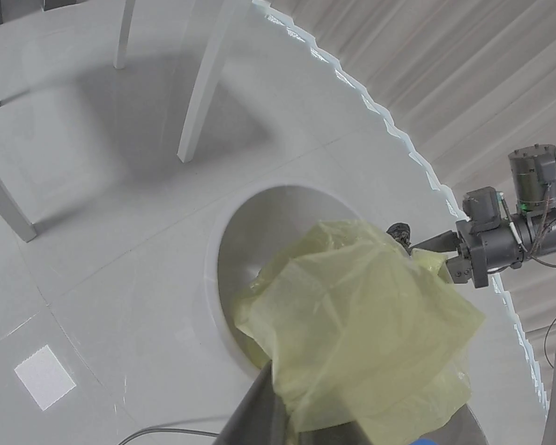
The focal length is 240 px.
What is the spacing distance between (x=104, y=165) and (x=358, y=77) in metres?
1.32

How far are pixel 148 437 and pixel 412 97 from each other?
1.55 meters

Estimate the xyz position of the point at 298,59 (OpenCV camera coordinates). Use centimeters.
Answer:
(9.3, -79.7, 106.0)

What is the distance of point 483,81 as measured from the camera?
810mm

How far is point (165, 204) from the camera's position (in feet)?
1.43

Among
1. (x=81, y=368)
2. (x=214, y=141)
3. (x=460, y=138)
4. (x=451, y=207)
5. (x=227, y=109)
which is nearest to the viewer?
(x=81, y=368)

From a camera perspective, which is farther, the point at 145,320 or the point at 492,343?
the point at 492,343

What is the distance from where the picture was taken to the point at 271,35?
3.561ft

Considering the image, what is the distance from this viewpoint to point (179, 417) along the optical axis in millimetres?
284

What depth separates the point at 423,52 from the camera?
0.93 metres

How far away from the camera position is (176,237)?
1.377 feet

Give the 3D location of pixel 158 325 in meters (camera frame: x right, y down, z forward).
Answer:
(-0.188, 0.159, 0.339)

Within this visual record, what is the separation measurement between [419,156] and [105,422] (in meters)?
1.53

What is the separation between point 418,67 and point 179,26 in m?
1.10

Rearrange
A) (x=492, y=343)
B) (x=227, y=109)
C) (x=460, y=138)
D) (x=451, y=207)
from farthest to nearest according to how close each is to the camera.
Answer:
(x=451, y=207) → (x=460, y=138) → (x=492, y=343) → (x=227, y=109)

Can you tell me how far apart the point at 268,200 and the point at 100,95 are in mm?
540

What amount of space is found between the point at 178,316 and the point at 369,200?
2.141ft

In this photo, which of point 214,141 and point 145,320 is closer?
point 145,320

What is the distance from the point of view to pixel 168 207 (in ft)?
1.43

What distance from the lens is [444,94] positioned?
37.96 inches

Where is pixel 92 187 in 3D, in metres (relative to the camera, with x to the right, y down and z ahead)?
(-0.339, -0.066, 0.380)

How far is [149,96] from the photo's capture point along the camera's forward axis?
1.751 ft

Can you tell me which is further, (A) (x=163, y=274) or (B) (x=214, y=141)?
(B) (x=214, y=141)
